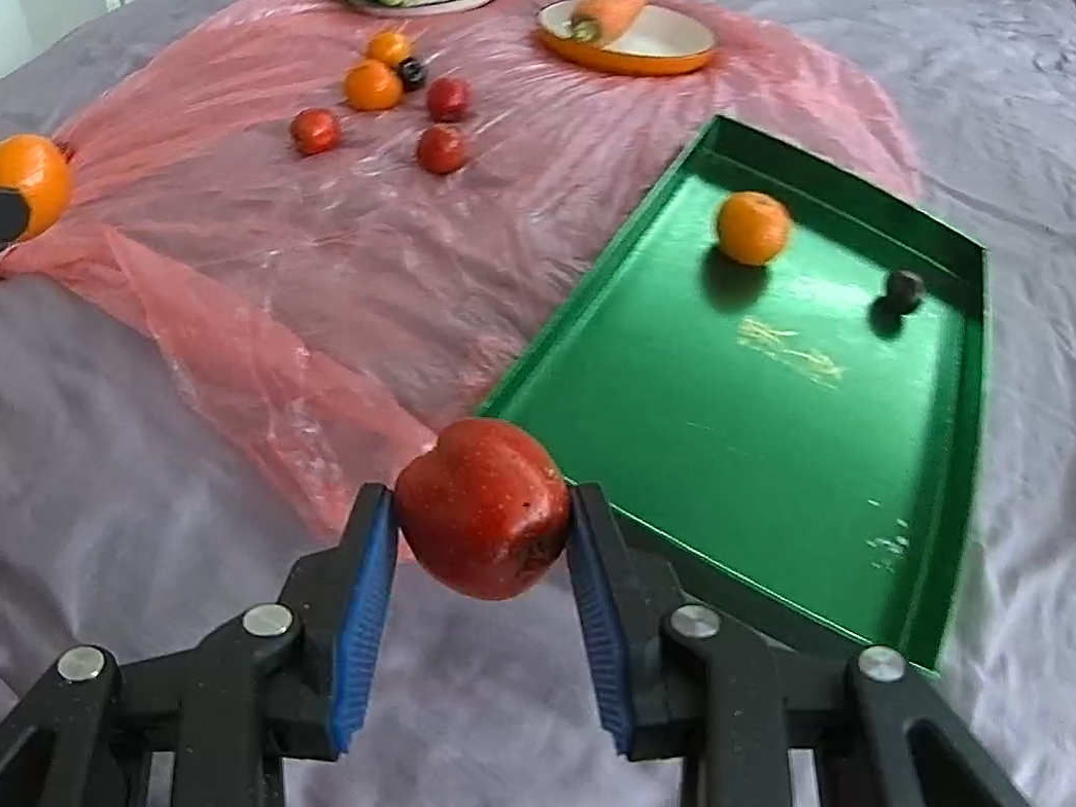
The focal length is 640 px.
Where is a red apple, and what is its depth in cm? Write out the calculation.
Position in the image: (483, 524)
Endpoints: (425, 450), (547, 572)
Span in the image = sqrt((547 - 425)^2 + (572 - 450)^2) = 173 px
Real span: about 3.1 cm
Depth = focal length * real span / span in the image = 640 * 3.1 / 173 = 11.5 cm
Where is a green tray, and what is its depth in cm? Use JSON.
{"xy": [951, 553], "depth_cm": 21.0}
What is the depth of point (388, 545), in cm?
10.9
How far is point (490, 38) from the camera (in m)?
0.541
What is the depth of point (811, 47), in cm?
47.6
